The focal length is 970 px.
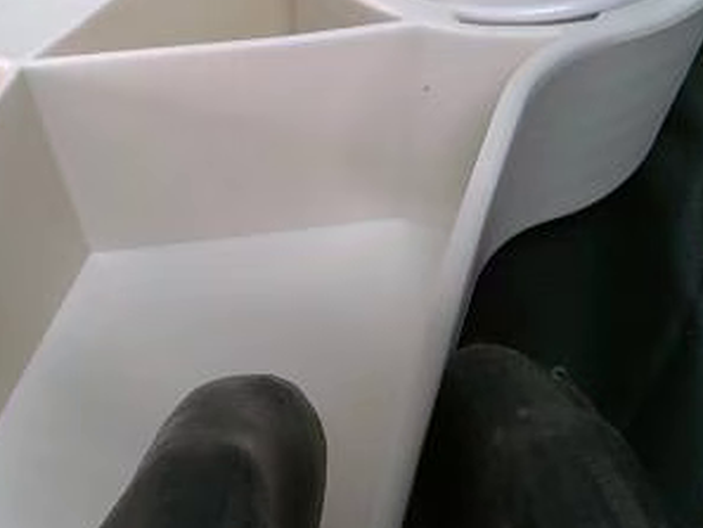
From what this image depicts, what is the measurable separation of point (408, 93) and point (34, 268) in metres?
0.061

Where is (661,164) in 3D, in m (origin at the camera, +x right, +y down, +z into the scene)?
(0.045, -0.014, 0.145)

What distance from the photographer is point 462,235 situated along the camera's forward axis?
0.100m

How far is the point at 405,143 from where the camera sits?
0.137 m

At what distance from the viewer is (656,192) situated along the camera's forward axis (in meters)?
0.142

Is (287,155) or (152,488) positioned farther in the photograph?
(287,155)

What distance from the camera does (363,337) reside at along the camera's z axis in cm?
14.0

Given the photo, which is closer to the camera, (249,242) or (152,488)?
(152,488)

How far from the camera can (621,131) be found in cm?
13.8

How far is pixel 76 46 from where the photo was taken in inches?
5.83

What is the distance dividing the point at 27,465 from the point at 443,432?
0.242ft

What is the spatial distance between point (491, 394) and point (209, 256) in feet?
0.262

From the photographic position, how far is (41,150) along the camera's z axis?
139mm

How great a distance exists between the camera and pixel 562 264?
142mm

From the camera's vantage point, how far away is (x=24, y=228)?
139mm

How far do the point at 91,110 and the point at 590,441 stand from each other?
0.091 meters

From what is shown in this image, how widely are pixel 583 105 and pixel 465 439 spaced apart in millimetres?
63

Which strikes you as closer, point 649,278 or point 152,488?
point 152,488

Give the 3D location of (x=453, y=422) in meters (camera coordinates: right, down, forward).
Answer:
(0.009, 0.013, 0.082)

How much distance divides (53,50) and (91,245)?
3.1 centimetres

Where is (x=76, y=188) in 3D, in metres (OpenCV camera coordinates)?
(-0.042, -0.012, 0.147)
